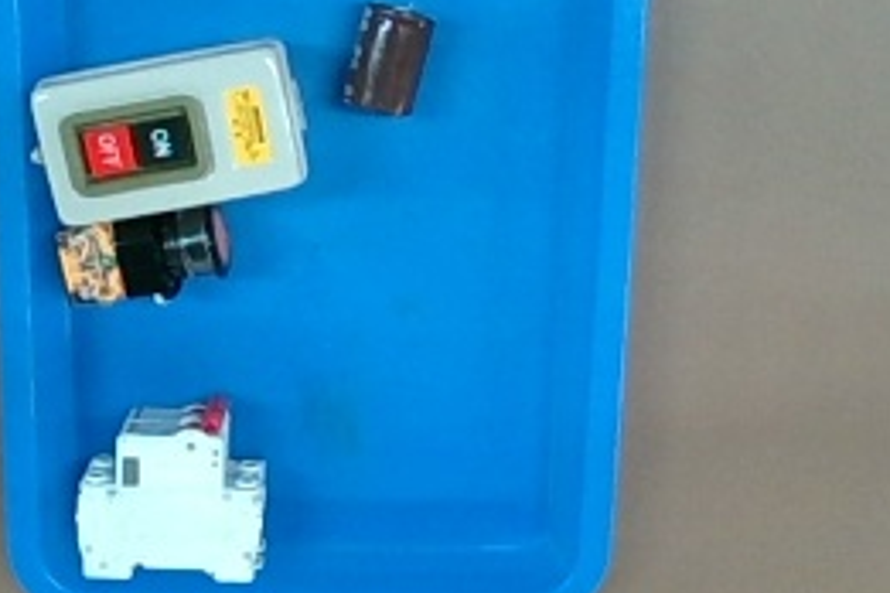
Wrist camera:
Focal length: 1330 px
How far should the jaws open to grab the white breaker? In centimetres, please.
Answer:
7.8
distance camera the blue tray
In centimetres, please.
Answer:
58.1
